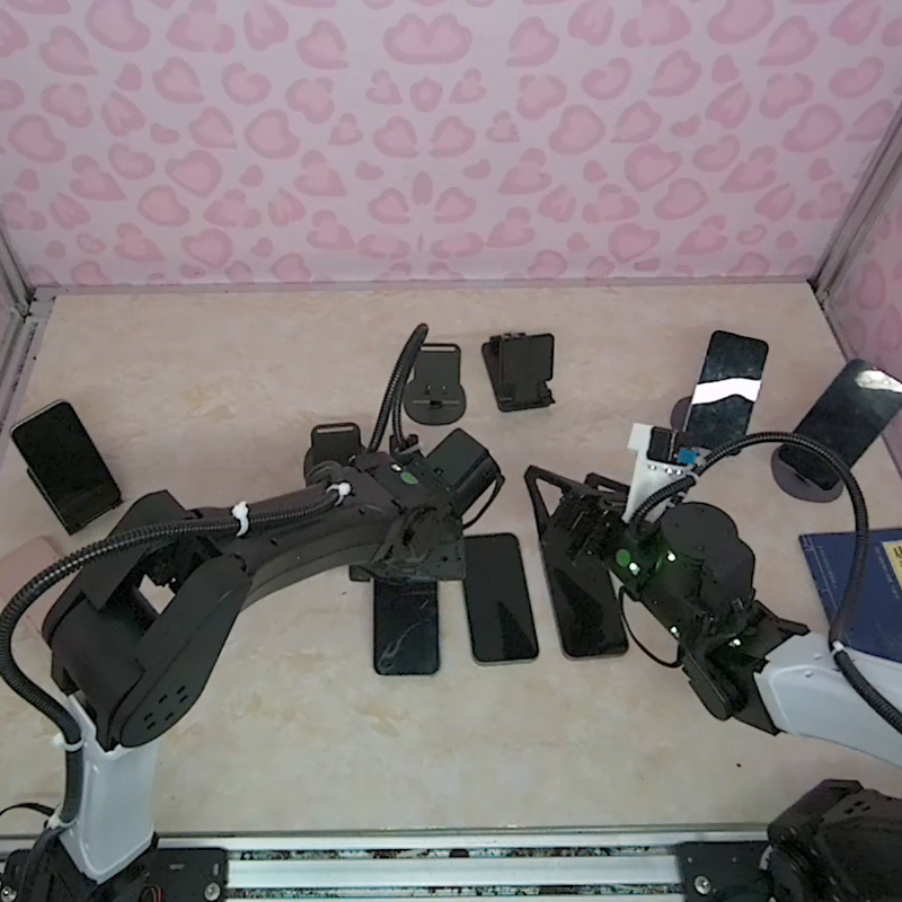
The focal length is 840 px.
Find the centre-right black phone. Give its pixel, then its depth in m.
(498, 592), 0.929 m
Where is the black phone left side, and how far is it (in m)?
(63, 467), 0.923 m
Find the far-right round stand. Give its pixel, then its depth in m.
(795, 483), 1.026 m
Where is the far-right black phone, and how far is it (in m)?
(851, 413), 0.942 m
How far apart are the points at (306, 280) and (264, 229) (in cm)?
11.0
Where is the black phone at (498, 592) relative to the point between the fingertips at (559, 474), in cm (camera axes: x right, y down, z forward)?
-5.1, 14.0, 7.3
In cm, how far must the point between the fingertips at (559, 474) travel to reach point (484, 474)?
13.1
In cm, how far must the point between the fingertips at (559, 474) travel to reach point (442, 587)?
18.6
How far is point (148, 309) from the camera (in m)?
1.213
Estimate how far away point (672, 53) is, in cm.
99.4
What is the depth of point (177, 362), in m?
1.145
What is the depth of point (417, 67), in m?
1.005
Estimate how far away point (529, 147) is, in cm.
109.3
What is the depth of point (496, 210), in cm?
116.4
